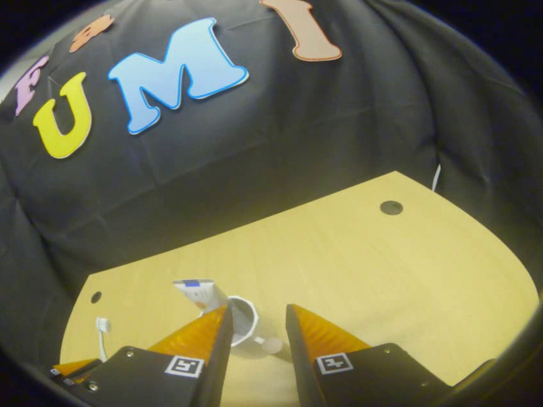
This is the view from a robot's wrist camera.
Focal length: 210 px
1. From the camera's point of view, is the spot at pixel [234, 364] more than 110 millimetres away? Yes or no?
yes
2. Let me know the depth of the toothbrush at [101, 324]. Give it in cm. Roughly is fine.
29 centimetres
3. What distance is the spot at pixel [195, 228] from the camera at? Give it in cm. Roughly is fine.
54 centimetres
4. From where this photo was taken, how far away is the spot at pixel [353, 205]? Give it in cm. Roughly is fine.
47 centimetres
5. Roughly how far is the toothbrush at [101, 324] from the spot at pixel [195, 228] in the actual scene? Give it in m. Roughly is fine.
0.42 metres
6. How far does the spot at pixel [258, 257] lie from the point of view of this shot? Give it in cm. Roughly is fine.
41 centimetres
